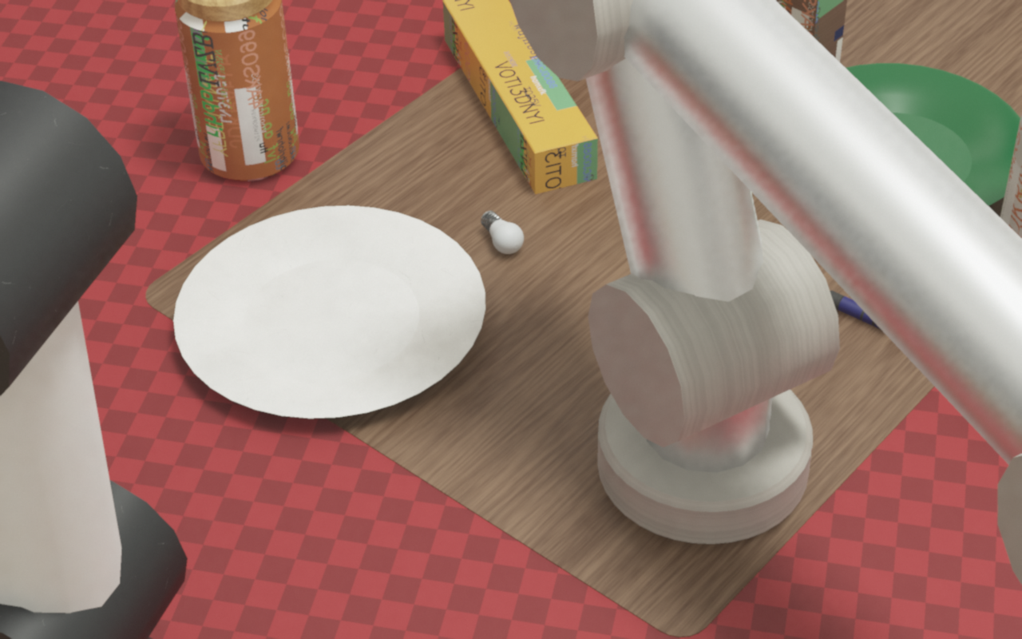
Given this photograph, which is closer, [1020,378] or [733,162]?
[1020,378]

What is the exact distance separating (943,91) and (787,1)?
128 millimetres

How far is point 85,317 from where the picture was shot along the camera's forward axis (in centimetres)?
120.2

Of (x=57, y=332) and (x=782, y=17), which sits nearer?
(x=57, y=332)

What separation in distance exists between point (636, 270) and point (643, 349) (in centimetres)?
4.2

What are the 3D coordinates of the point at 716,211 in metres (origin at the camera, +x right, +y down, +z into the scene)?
(0.105, -0.055, 0.963)

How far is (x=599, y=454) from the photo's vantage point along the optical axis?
107.9 cm

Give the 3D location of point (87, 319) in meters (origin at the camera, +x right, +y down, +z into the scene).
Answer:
(-0.270, 0.000, 1.200)

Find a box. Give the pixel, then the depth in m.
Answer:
[520,95], 1.302 m

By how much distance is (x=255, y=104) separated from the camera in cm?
125.0

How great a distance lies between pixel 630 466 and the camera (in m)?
1.051

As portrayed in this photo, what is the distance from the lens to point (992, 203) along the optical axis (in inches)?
48.57

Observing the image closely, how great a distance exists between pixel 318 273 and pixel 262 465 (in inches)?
6.46

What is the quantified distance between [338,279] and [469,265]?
0.279ft

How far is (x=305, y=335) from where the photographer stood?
1.178 metres

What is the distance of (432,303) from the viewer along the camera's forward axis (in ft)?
3.911

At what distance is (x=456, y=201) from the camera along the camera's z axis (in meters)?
1.277

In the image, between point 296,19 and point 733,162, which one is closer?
point 733,162
